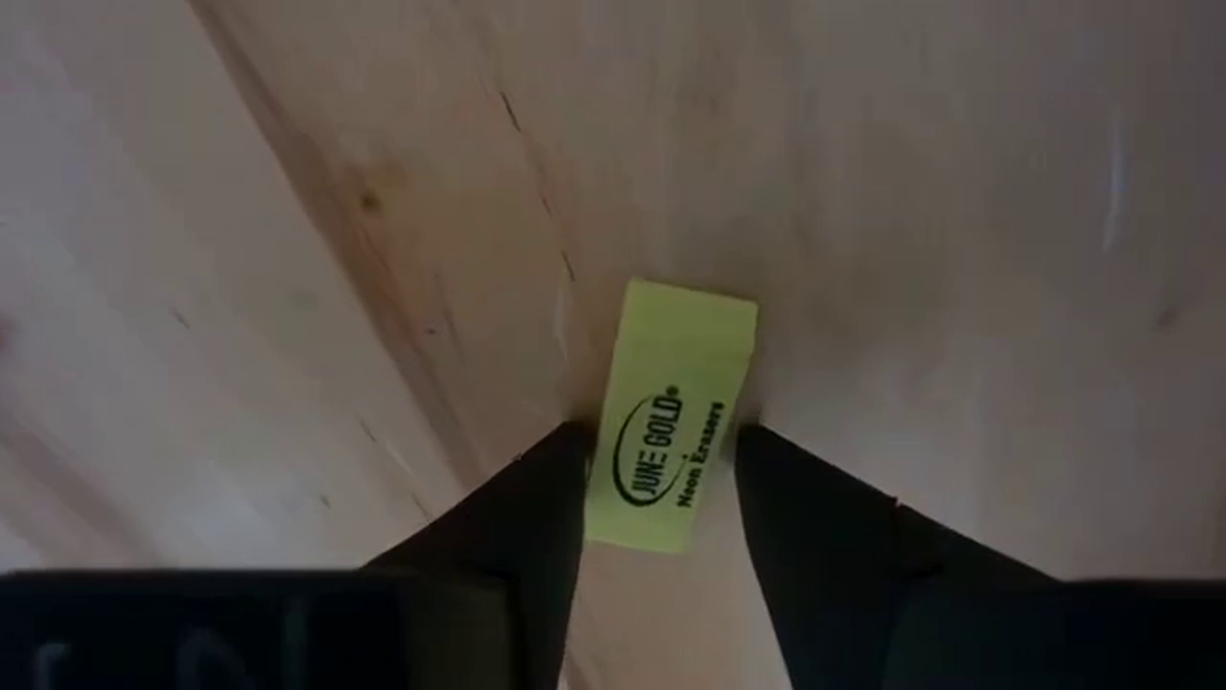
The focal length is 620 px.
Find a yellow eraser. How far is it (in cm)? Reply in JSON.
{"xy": [675, 414], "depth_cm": 10.1}
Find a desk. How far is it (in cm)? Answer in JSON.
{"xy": [345, 229], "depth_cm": 9.3}
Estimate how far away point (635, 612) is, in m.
0.132
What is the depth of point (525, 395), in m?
0.106
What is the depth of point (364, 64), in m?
0.082
